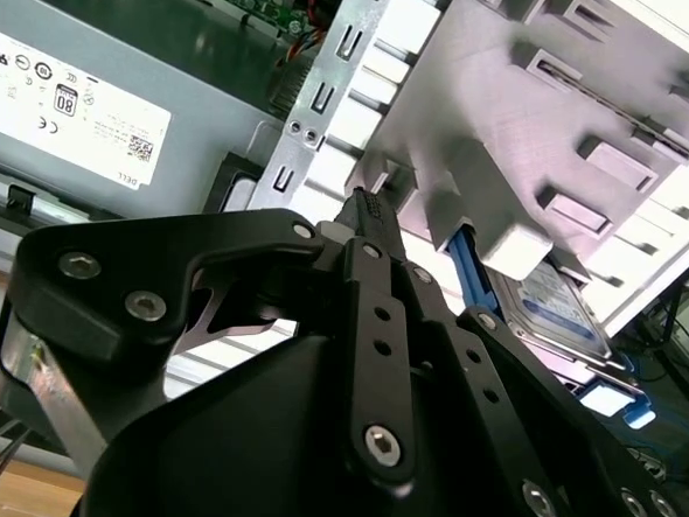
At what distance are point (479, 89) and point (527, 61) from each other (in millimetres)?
38

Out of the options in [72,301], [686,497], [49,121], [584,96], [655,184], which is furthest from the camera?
[686,497]

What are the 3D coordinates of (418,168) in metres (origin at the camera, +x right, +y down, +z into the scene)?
(0.058, -0.071, 0.362)

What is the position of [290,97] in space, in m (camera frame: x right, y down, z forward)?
(-0.026, -0.077, 0.218)

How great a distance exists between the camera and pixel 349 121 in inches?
13.71

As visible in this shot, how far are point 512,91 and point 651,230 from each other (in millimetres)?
183

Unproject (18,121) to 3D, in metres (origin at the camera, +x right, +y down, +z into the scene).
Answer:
(-0.141, -0.059, 0.193)

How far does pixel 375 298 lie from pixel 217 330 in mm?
36

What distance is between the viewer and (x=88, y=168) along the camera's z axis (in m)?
0.204

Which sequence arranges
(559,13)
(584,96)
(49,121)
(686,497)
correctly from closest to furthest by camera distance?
1. (49,121)
2. (559,13)
3. (584,96)
4. (686,497)

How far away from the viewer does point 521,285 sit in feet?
1.013

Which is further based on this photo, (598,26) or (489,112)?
(489,112)

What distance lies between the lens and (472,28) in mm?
306

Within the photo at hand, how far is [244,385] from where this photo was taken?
0.072m

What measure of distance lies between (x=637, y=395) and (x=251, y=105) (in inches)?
10.66

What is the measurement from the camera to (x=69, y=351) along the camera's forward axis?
0.231ft

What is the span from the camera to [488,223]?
0.257 metres

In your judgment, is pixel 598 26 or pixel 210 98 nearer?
pixel 210 98

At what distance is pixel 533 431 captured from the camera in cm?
9.8

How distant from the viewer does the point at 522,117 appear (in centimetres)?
33.8

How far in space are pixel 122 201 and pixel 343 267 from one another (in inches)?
5.81

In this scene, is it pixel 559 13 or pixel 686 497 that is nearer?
pixel 559 13

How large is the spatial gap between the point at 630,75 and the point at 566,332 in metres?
0.186
